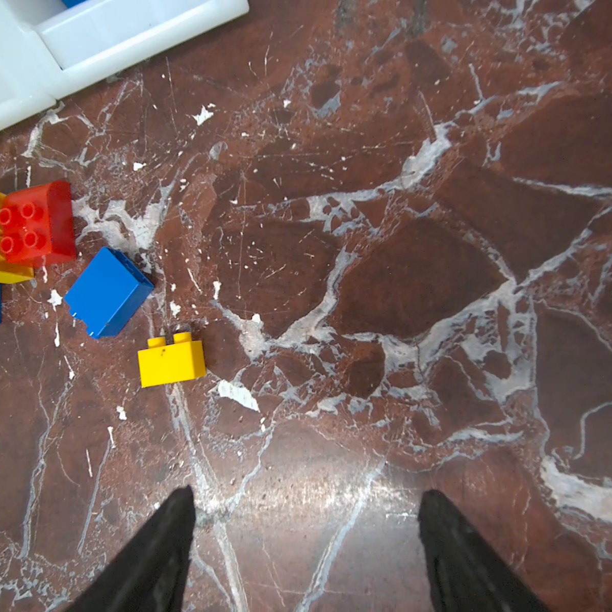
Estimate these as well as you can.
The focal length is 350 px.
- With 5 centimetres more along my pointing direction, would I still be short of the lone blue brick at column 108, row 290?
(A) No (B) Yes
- (B) Yes
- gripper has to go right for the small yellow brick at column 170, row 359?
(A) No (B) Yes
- (A) No
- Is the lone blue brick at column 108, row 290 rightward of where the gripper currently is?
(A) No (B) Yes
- (A) No
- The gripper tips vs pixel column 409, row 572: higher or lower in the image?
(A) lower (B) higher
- (B) higher
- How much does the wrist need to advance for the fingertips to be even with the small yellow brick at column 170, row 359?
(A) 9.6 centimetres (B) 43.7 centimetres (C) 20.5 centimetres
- (A) 9.6 centimetres
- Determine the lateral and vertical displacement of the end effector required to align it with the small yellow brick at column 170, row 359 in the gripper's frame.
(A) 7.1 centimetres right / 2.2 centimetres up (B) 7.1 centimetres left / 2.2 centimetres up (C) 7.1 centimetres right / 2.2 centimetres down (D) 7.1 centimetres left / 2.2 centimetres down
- (D) 7.1 centimetres left / 2.2 centimetres down
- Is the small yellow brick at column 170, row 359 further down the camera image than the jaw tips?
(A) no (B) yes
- (A) no
